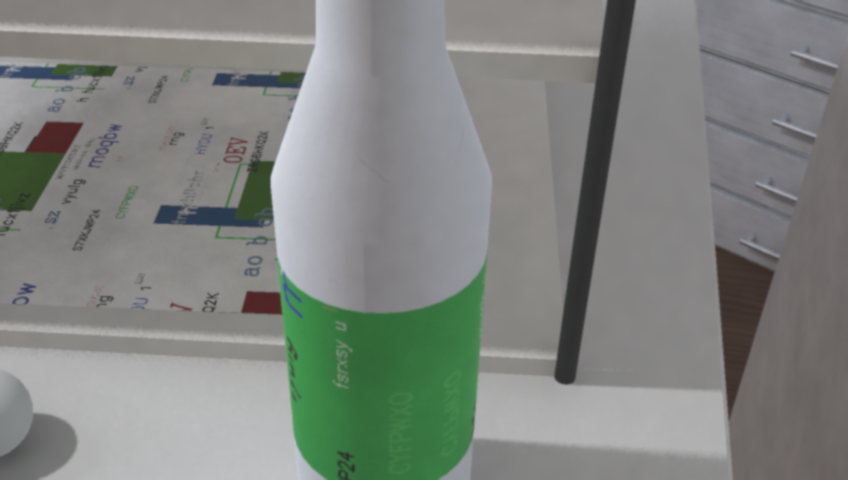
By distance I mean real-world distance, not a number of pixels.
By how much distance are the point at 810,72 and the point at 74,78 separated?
122.8 cm

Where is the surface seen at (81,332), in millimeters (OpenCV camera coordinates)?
(-140, 38, 404)

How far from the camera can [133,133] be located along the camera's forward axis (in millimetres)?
525

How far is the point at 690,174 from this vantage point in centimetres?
52.1

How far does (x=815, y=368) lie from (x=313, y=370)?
0.654m

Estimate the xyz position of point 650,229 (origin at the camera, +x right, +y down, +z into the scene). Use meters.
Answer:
(0.110, -0.005, 0.483)

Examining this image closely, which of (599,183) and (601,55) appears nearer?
(601,55)

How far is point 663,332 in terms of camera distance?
1.393ft

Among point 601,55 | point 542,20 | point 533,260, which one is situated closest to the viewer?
point 601,55

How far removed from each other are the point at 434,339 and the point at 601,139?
100mm

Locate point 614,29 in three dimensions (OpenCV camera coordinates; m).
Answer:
(0.058, -0.065, 0.304)

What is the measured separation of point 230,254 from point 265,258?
0.016 meters

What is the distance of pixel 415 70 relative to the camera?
23.5 centimetres

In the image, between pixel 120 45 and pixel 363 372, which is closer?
pixel 363 372

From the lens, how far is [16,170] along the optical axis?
0.495 m

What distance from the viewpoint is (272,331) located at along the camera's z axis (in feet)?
1.335

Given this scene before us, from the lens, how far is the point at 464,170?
251 mm

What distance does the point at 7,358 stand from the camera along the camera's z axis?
0.405 m

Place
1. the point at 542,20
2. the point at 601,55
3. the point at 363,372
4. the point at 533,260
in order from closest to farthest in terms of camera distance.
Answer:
1. the point at 363,372
2. the point at 601,55
3. the point at 542,20
4. the point at 533,260

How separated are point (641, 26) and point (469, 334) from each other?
1.422 feet

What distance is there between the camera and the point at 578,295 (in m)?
0.370

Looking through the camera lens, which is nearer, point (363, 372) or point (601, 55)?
point (363, 372)

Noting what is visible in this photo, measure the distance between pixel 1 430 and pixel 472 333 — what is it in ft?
0.585
